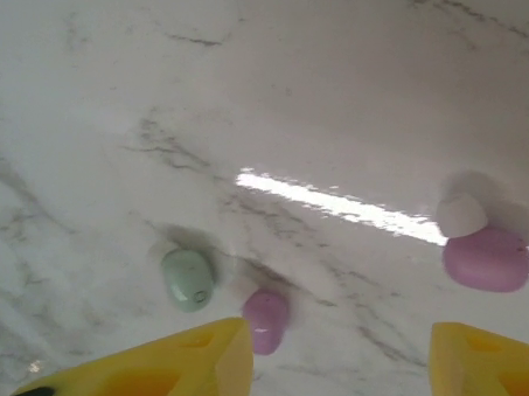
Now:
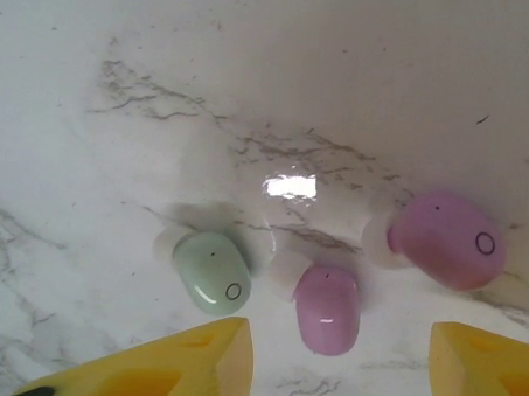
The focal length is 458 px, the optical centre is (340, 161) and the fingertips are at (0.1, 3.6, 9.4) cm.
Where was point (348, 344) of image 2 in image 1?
[272, 349]
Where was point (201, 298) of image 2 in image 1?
[174, 296]
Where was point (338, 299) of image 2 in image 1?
[272, 317]
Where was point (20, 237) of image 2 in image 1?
[38, 216]
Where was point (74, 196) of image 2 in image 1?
[91, 199]
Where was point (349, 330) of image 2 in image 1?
[275, 339]
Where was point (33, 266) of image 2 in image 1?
[41, 240]
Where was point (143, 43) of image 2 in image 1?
[175, 116]
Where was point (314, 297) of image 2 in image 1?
[256, 312]
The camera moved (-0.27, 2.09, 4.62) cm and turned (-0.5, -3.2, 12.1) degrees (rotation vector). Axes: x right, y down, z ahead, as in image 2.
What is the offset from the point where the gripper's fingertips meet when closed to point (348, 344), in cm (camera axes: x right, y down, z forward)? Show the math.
Same point in image 1: (272, 349)
Lens distortion: small, but the point shifts too little to triangulate reliably
Depth ≈ 10.3 cm
Right of the camera = (x - centre x) * depth / focal length = (348 - 340) * 10.3 / 458 = 0.2 cm
Down from the camera = (y - centre y) * depth / focal length = (344 - 161) * 10.3 / 458 = 4.1 cm
Offset = (right, down, depth) - fingertips = (0.2, 4.1, 10.3) - (0.1, 3.6, 9.4) = (0.1, 0.5, 0.9) cm
Between the fingers? maybe
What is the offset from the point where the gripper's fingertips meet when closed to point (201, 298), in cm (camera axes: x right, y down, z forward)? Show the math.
Same point in image 1: (174, 296)
Lens distortion: small
Without the rotation = (174, 296) rotated by (0.5, 3.2, -12.1) degrees = (233, 318)
Shift in x = 233 - 201 = 32 px
Pixels from centre = 233 - 340 = -107 px
Depth = (focal length * move right - pixels from centre * move ahead) / shift = (458 * (-0.27) - (-107) * 4.62) / 32 = (-123.66 - (-494.34)) / 32 = 370.68 / 32 = 11.6 cm
Right of the camera = (x - centre x) * depth / focal length = (201 - 340) * 11.6 / 458 = -3.5 cm
Down from the camera = (y - centre y) * depth / focal length = (298 - 161) * 11.6 / 458 = 3.5 cm
Offset = (right, down, depth) - fingertips = (-3.5, 3.5, 11.6) - (0.1, 3.6, 9.4) = (-3.6, -0.1, 2.2) cm
Between the fingers? no
